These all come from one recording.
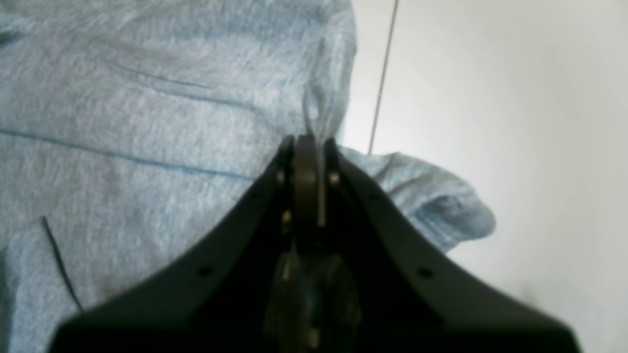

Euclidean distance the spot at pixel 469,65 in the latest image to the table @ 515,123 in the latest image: 3.4 cm
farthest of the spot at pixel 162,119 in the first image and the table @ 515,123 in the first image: the spot at pixel 162,119 in the first image
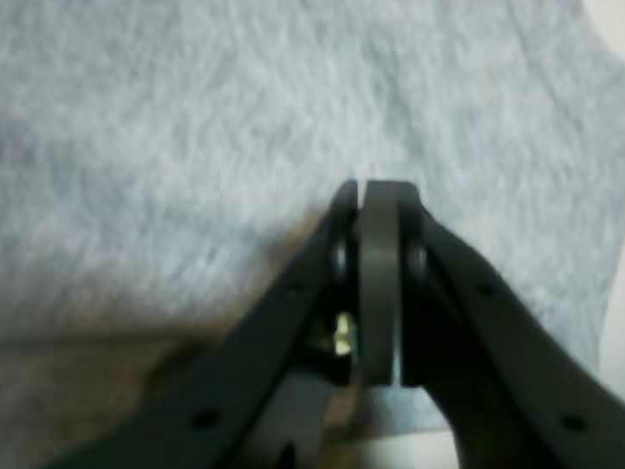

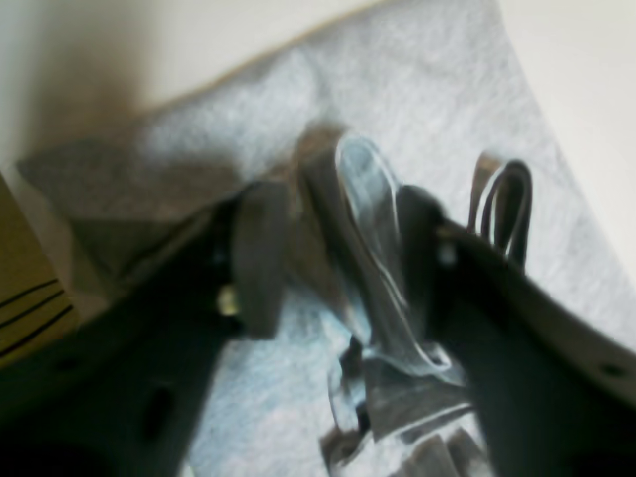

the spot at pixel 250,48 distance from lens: 18.7 cm
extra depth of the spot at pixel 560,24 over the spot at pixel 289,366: 4.7 cm
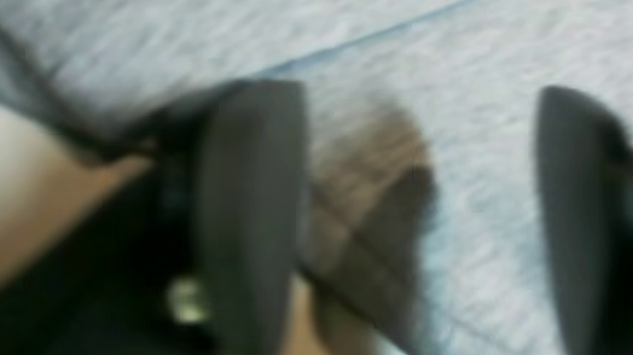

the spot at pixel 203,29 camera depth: 15.2 cm
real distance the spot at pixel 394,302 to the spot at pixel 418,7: 7.3 cm
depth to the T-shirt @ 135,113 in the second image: 13.4 cm
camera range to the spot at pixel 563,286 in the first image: 10.9 cm
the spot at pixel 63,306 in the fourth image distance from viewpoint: 7.3 cm
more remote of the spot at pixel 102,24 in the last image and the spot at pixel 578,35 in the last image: the spot at pixel 578,35 in the last image
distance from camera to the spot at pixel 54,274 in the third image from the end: 13.2 cm
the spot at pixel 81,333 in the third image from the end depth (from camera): 13.2 cm
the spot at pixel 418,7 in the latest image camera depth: 16.4 cm
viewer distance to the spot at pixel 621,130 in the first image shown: 11.4 cm
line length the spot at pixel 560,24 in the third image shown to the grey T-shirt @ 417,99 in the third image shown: 9.7 cm
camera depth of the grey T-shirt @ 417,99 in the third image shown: 18.0 cm
